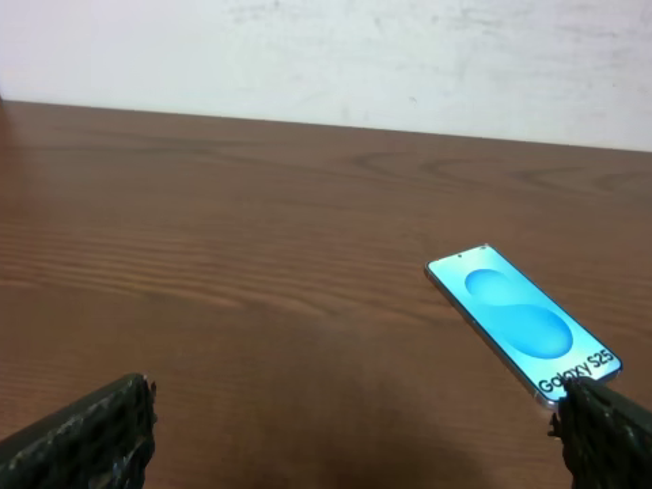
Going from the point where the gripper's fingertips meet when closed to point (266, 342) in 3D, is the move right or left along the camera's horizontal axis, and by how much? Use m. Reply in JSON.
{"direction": "left", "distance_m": 0.045}

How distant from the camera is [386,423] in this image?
25.7 cm

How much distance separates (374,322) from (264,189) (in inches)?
8.34

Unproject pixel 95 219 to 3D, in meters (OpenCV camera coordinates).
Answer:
(-0.212, -0.023, 0.420)

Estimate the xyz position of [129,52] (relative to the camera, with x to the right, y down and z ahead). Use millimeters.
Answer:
(-255, -250, 589)

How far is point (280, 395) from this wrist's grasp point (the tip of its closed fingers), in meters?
0.190

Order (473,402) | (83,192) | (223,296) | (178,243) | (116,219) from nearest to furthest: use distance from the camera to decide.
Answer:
(473,402), (223,296), (178,243), (116,219), (83,192)

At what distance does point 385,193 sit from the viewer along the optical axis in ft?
1.528

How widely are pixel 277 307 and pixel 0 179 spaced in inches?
13.76

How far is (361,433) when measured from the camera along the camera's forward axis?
0.827 feet

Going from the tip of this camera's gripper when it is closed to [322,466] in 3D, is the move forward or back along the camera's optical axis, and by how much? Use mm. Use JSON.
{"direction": "forward", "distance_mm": 143}

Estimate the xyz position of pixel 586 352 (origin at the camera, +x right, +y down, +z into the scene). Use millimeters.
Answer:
(177, 74, 288)

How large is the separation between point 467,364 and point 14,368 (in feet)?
0.955

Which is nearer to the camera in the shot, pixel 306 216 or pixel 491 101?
pixel 306 216

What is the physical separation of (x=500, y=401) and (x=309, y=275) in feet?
0.560

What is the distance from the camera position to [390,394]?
27.3 cm

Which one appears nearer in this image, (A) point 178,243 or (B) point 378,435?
(B) point 378,435

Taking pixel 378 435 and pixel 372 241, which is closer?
pixel 378 435

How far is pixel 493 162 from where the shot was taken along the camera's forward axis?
1.741 ft

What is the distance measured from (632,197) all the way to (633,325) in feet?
0.722

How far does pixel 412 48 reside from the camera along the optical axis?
21.17 inches

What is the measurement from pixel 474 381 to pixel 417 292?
3.38 inches

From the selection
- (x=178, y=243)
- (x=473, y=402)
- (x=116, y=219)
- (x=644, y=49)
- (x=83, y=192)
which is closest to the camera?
(x=473, y=402)

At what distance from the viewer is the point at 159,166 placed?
506 millimetres

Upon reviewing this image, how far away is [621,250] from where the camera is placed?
393 mm

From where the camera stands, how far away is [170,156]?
524 millimetres

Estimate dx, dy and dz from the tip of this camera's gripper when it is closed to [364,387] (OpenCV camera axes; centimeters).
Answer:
(1.9, 5.6, 18.2)
